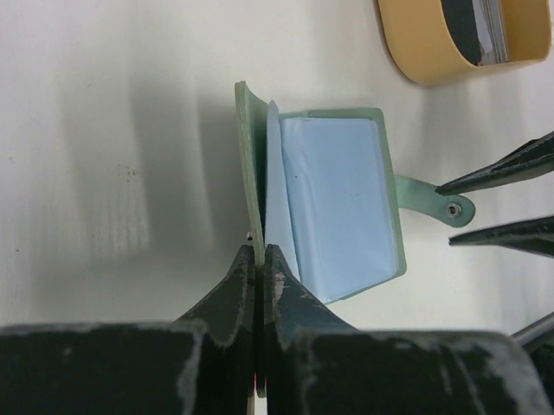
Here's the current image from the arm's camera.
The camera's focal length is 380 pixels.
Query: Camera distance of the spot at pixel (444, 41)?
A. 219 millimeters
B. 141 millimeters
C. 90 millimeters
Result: A. 219 millimeters
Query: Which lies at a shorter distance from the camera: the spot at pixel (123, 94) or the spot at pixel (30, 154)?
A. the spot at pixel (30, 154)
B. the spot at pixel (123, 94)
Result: A. the spot at pixel (30, 154)
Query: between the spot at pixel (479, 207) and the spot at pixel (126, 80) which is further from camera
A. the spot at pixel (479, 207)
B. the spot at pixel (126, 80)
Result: A. the spot at pixel (479, 207)
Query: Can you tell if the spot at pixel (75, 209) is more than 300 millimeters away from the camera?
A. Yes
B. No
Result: B. No
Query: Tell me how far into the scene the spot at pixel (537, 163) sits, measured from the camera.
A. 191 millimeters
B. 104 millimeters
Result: A. 191 millimeters
